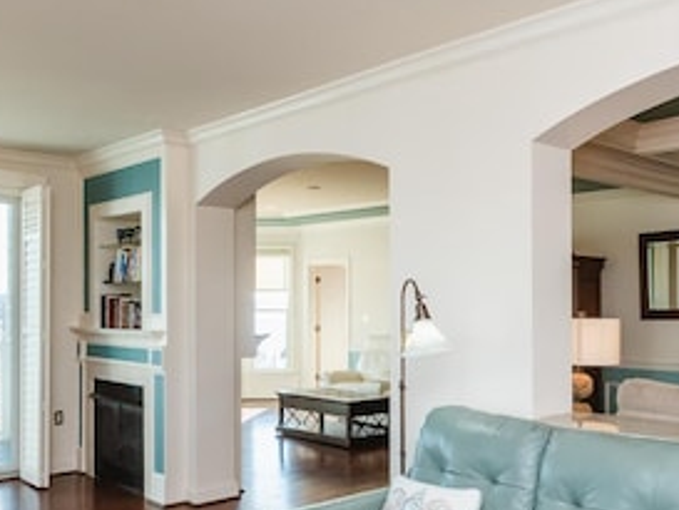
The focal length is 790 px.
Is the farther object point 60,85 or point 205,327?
point 205,327

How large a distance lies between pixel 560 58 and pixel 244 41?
1.40 m

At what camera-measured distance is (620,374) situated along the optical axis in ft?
22.8

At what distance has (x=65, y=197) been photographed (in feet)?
21.9

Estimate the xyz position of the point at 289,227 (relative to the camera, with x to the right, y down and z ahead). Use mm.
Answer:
(-642, -348, 10823)

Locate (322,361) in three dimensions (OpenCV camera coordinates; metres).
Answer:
(-0.21, 1.46, 10.62)

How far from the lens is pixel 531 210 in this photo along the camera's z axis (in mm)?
3272

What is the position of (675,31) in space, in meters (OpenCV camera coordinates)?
(1.23, -0.81, 2.83)

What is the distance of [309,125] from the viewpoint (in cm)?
451

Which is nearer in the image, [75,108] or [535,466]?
[535,466]

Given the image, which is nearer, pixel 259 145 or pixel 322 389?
pixel 259 145

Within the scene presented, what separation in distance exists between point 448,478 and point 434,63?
190cm

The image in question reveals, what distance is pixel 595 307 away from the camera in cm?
690

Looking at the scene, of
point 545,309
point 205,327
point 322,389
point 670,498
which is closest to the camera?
point 670,498

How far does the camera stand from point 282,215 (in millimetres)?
10152

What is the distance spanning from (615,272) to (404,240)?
3.89m

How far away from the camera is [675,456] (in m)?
2.44

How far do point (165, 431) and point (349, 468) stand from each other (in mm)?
1724

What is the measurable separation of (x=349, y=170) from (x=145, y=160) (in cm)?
180

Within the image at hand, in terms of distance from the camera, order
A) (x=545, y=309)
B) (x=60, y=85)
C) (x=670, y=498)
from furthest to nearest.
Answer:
1. (x=60, y=85)
2. (x=545, y=309)
3. (x=670, y=498)

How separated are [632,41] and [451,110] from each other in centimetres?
93

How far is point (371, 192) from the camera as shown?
8.16m

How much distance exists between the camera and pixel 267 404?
34.5ft
